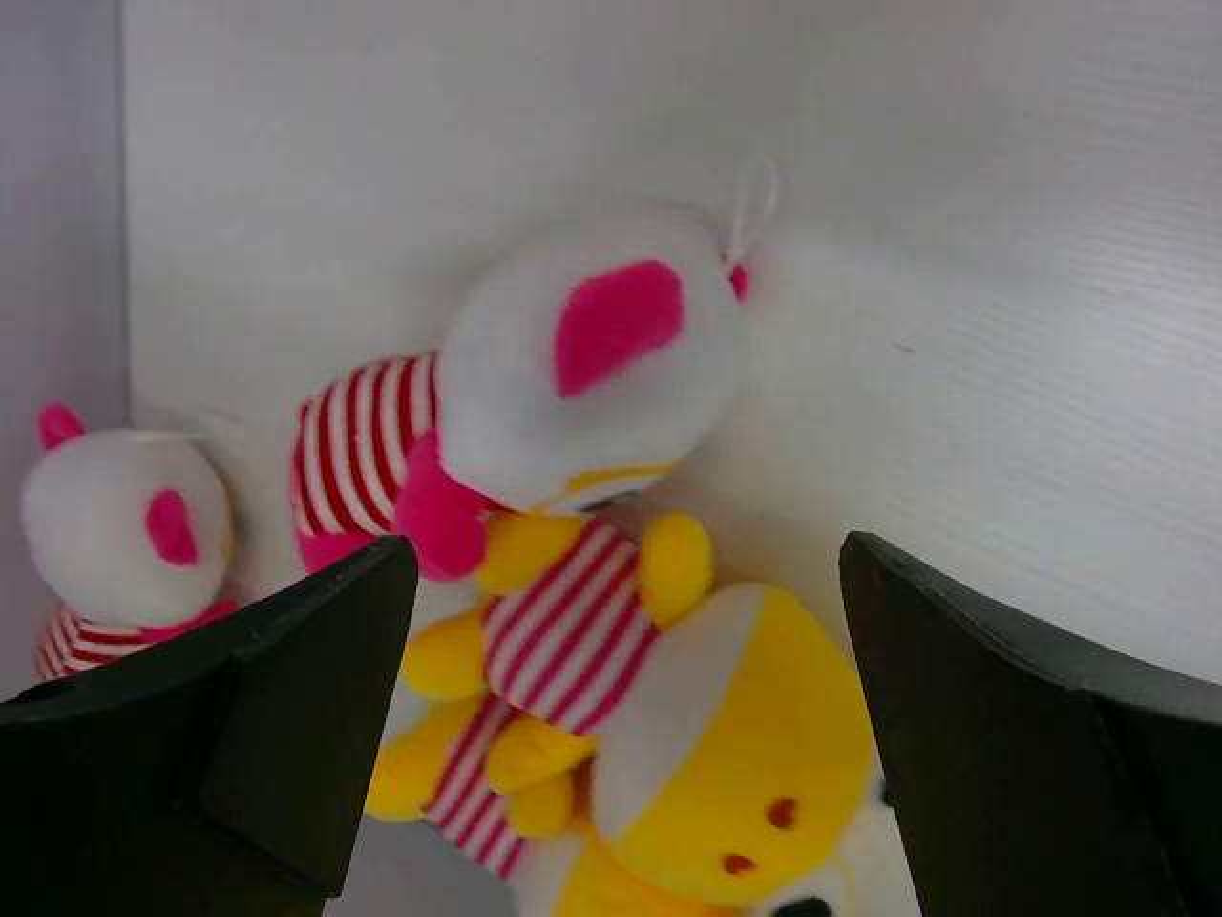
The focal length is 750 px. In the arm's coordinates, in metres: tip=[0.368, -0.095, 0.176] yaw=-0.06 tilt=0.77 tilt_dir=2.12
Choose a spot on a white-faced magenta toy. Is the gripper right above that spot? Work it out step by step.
White-faced magenta toy: pixel (573, 354)
Spot straight below the gripper: (832, 416)
Error right in the picture ~ -0.031 m
Error up in the picture ~ 0.035 m
Picture right, in the arm's axes = (cos(yaw), sin(yaw)) = (cos(-0.06), sin(-0.06)) = (0.998, -0.060)
Picture up, in the arm's axes = (-sin(yaw), cos(yaw)) = (0.060, 0.998)
Move = error right * picture right + error up * picture up = -0.031 * (0.998, -0.060) + 0.035 * (0.060, 0.998) = (-0.029, 0.037) m
New position = tip + move = (0.368, -0.095) + (-0.029, 0.037) = (0.339, -0.058) m
Length of the move = sqrt((-0.029)**2 + 0.037**2) = 0.047 m
Lined up (within 0.02 m)? 0.047 >= 0.02, so no
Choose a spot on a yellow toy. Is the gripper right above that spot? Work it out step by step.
Yellow toy: pixel (736, 738)
Spot straight below the gripper: (832, 416)
Error right in the picture ~ -0.005 m
Error up in the picture ~ -0.095 m
Picture right, in the arm's axes = (cos(yaw), sin(yaw)) = (cos(-0.06), sin(-0.06)) = (0.998, -0.060)
Picture up, in the arm's axes = (-sin(yaw), cos(yaw)) = (0.060, 0.998)
Move = error right * picture right + error up * picture up = -0.005 * (0.998, -0.060) + (-0.095) * (0.060, 0.998) = (-0.011, -0.095) m
New position = tip + move = (0.368, -0.095) + (-0.011, -0.095) = (0.357, -0.190) m
Length of the move = sqrt((-0.011)**2 + (-0.095)**2) = 0.096 m
Lined up (within 0.02 m)? 0.096 >= 0.02, so no
